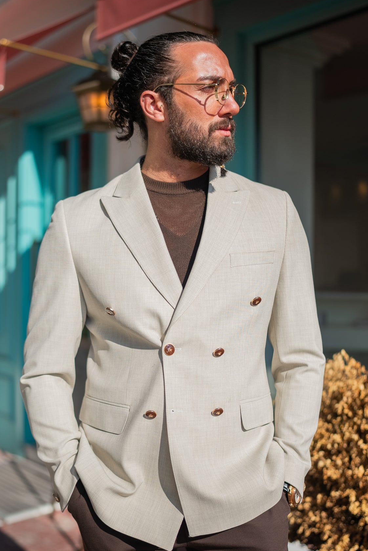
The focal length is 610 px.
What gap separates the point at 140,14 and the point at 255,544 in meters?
2.64

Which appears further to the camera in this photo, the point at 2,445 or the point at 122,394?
the point at 2,445

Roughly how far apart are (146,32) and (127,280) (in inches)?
121

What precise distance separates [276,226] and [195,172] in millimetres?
306

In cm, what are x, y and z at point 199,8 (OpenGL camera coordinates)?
(10, 170, -395)

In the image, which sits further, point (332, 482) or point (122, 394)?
point (332, 482)

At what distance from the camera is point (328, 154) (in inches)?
184

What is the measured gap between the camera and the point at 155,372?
1.70 metres

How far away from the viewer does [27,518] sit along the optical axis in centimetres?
429

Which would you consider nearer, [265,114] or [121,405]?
[121,405]

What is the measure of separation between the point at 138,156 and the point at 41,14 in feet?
5.43

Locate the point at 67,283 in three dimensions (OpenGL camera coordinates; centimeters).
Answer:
(-35, -3, -182)

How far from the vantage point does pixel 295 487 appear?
170 centimetres

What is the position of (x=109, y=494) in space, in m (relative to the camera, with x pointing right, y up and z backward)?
(-0.21, -0.62, -1.67)

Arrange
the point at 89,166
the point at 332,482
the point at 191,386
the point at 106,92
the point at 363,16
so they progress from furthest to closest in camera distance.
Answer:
the point at 89,166, the point at 106,92, the point at 363,16, the point at 332,482, the point at 191,386

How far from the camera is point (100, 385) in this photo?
1789 mm

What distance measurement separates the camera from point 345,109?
619 centimetres

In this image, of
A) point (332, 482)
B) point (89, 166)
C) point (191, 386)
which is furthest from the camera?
point (89, 166)

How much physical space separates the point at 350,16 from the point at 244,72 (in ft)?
2.33

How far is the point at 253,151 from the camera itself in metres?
3.81

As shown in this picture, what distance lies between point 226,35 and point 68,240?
254cm

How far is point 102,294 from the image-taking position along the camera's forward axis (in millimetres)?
1762

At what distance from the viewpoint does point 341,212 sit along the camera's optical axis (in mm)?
8370
